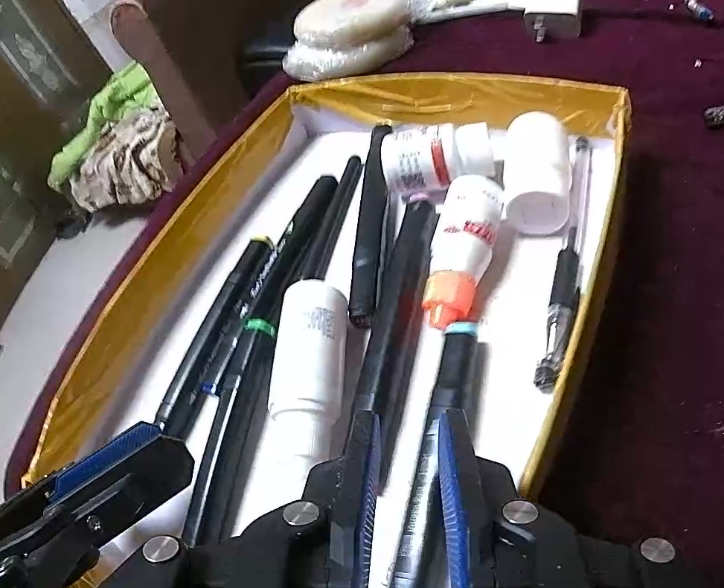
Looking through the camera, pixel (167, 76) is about 113.4 cm away.
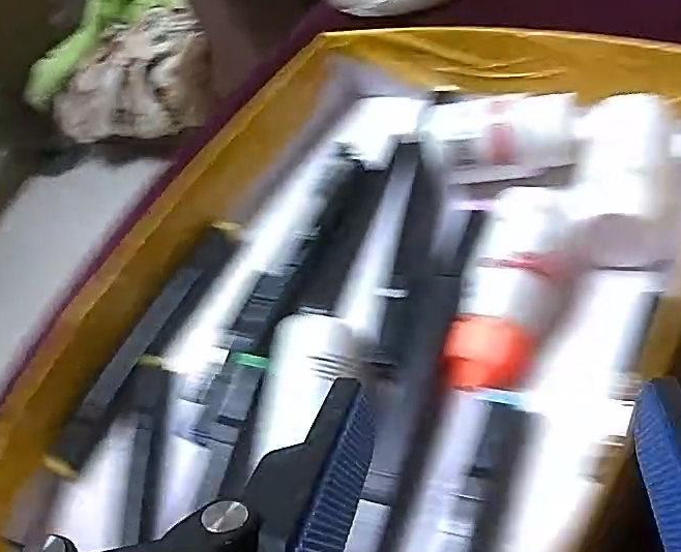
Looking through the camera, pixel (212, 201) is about 30.6 cm away.
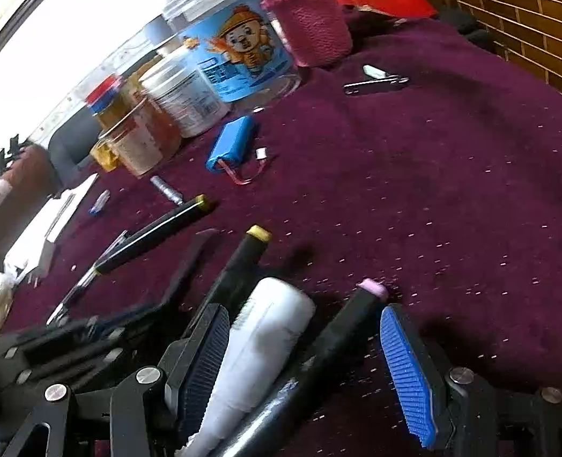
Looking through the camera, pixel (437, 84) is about 22.5 cm away.
